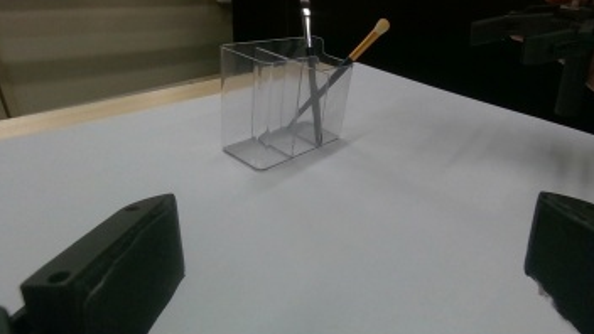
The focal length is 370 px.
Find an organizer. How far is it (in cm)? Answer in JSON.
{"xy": [286, 86], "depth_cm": 31.5}
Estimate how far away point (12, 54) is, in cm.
118.3
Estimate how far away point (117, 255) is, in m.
0.065
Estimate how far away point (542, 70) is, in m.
0.759
